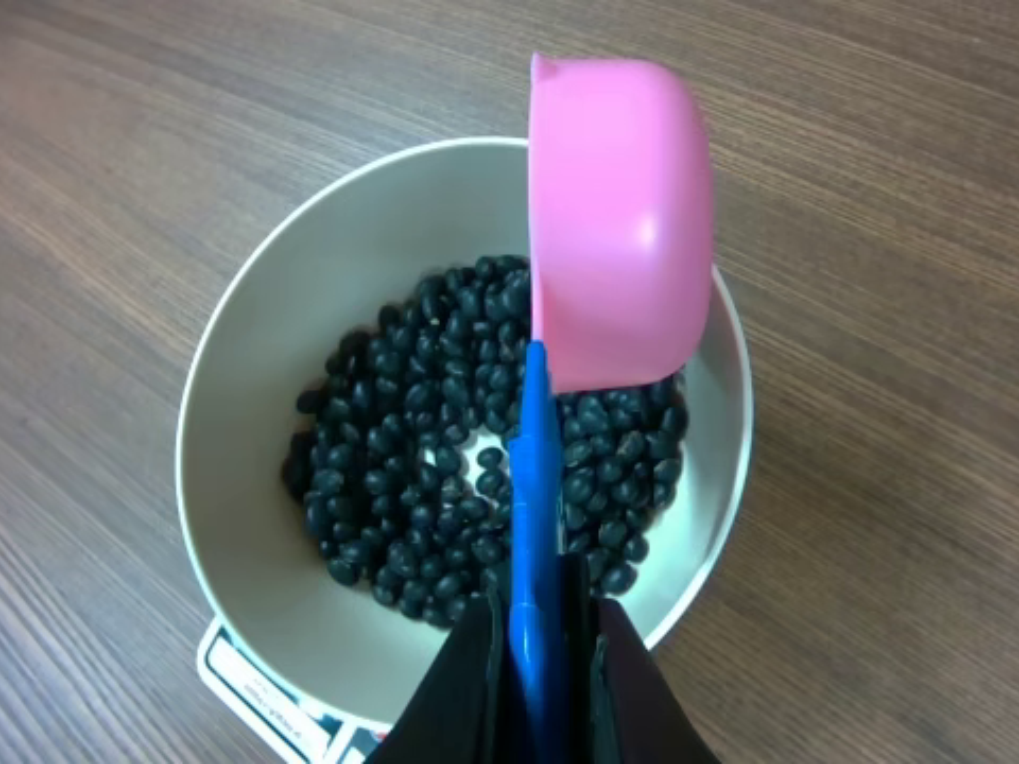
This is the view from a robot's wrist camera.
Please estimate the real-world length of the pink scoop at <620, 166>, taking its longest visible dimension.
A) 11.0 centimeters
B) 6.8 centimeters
B) 6.8 centimeters
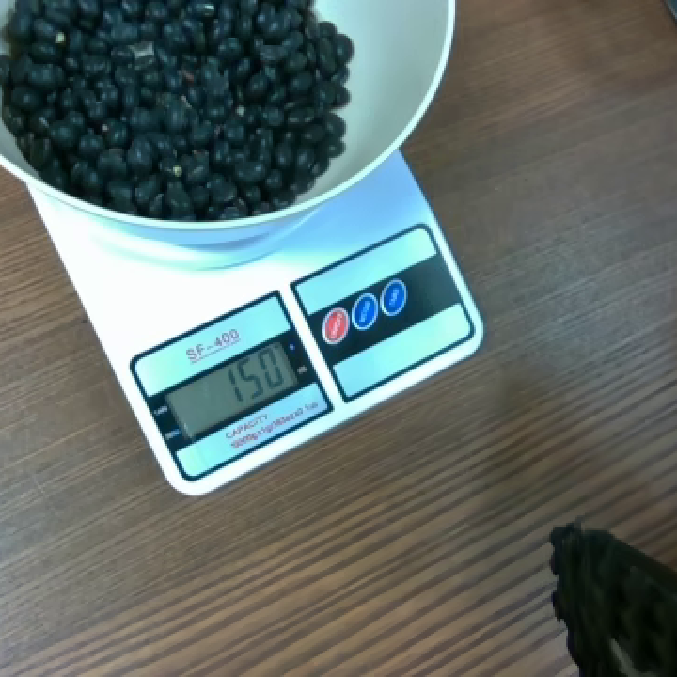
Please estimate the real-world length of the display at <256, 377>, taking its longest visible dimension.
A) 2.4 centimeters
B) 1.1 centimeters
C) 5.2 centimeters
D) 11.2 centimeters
C) 5.2 centimeters
